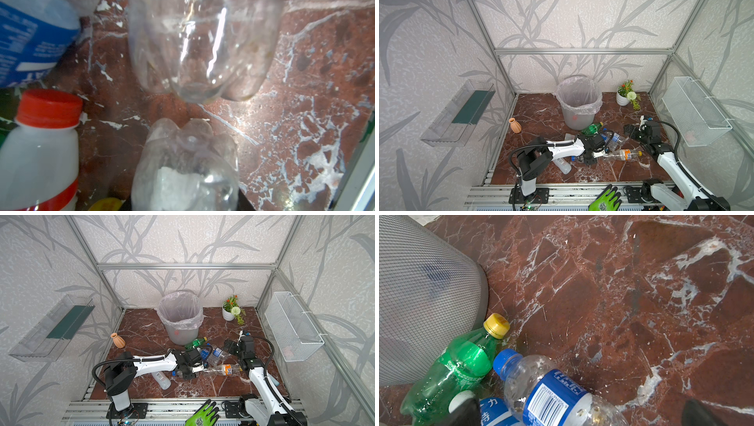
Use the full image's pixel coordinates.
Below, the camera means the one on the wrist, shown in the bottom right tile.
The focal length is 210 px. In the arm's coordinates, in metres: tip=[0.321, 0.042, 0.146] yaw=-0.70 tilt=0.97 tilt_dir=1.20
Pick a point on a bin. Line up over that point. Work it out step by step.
Bin: at (387, 295)
Where the gripper would land: (633, 398)
Gap right in the image ≈ -0.231 m
Gap up in the image ≈ 0.096 m
Image right, in the arm's axes = (cos(yaw), sin(yaw)) = (cos(-0.70), sin(-0.70)) = (0.765, -0.644)
Image up, in the arm's axes = (-sin(yaw), cos(yaw)) = (0.644, 0.765)
Move = gap right · image right + gap up · image up = -0.231 · (0.765, -0.644) + 0.096 · (0.644, 0.765) = (-0.115, 0.222) m
Goal = tip + move = (0.321, 0.042) + (-0.115, 0.222) = (0.206, 0.264) m
Length of the move = √((-0.115)² + 0.222²) = 0.250 m
Lined up before the move (within 0.02 m)? 0.250 ≥ 0.02, so no
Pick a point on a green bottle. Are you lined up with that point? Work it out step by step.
Green bottle: at (454, 369)
Where the gripper would land: (633, 398)
Gap right in the image ≈ -0.197 m
Gap up in the image ≈ 0.029 m
Image right, in the arm's axes = (cos(yaw), sin(yaw)) = (cos(-0.70), sin(-0.70)) = (0.765, -0.644)
Image up, in the arm's axes = (-sin(yaw), cos(yaw)) = (0.644, 0.765)
Move = gap right · image right + gap up · image up = -0.197 · (0.765, -0.644) + 0.029 · (0.644, 0.765) = (-0.132, 0.149) m
Goal = tip + move = (0.321, 0.042) + (-0.132, 0.149) = (0.189, 0.191) m
Length of the move = √((-0.132)² + 0.149²) = 0.199 m
Lined up (within 0.02 m)? 0.199 ≥ 0.02, so no
